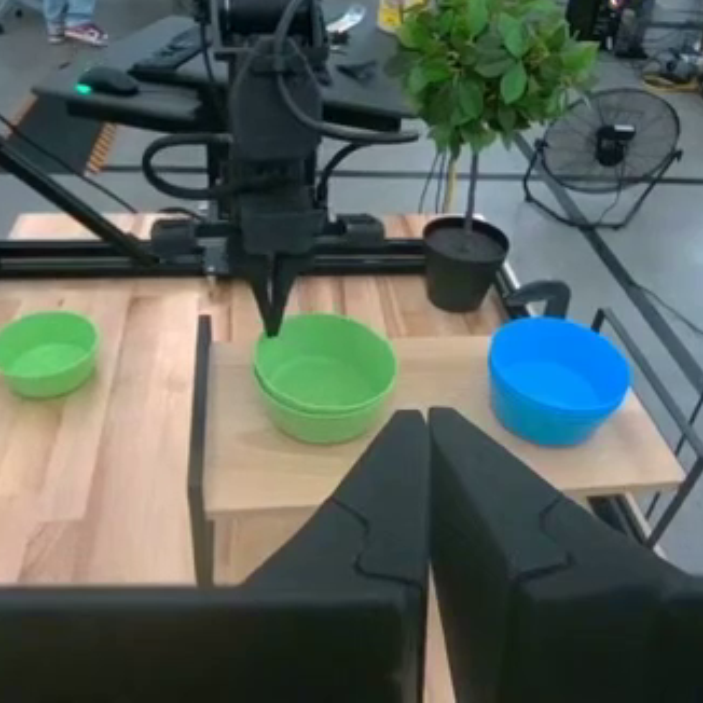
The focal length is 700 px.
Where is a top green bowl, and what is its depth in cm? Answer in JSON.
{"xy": [326, 365], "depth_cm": 62.8}
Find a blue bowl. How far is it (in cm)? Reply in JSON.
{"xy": [555, 365], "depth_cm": 63.1}
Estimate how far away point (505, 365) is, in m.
0.620
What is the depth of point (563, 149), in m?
2.878
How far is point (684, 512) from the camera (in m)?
1.771
